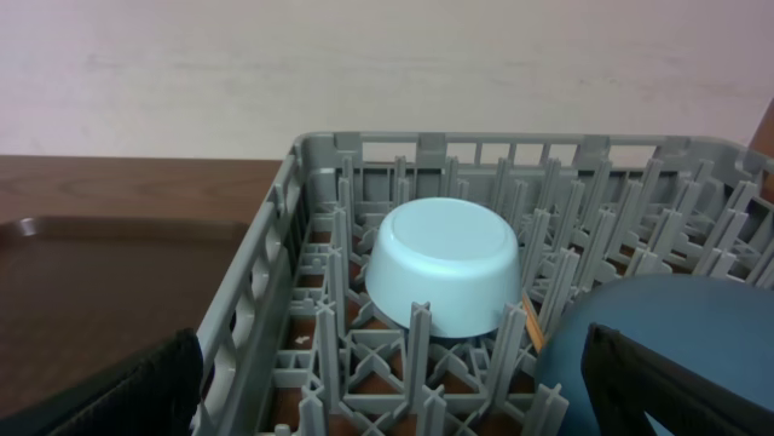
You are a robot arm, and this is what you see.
> Work out how far the cup is from the camera's viewpoint. Use a full sentence.
In camera coordinates, the cup has a depth of 24.3 cm.
> Any idea how wide the cup is? Use a full sentence.
The real width of the cup is roughly 10.4 cm.
> Depth to the plate, please. Use a full sentence.
The depth of the plate is 20.6 cm.
> distance from the cup seen at (448, 267) to the plate seen at (689, 317)? Use a full sentence.
The cup and the plate are 13.0 cm apart.
